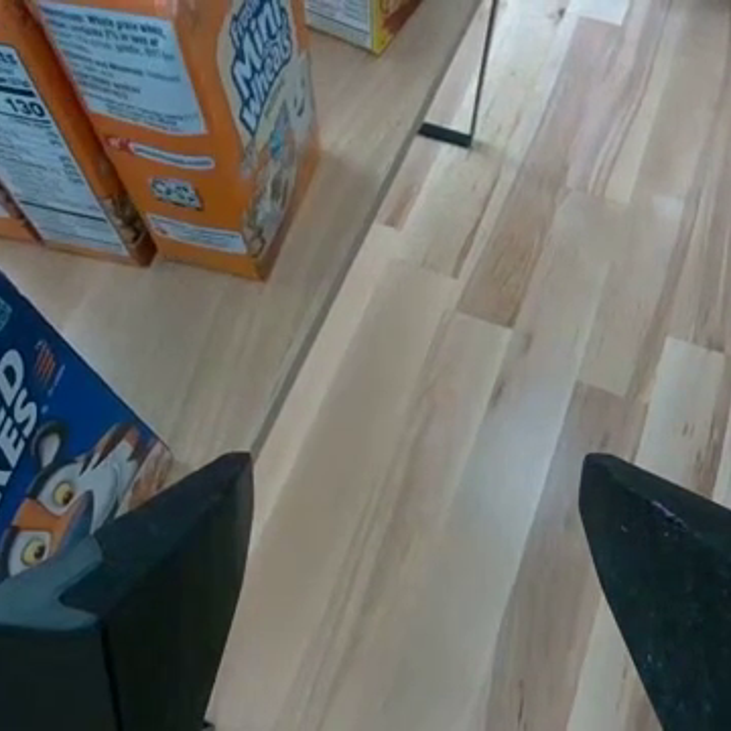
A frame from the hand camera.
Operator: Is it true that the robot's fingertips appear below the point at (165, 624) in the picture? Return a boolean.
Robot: False
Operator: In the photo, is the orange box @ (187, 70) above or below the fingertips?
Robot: Above
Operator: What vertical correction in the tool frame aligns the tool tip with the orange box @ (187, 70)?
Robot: Up: 7.0cm
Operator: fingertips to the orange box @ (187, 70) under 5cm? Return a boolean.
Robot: False
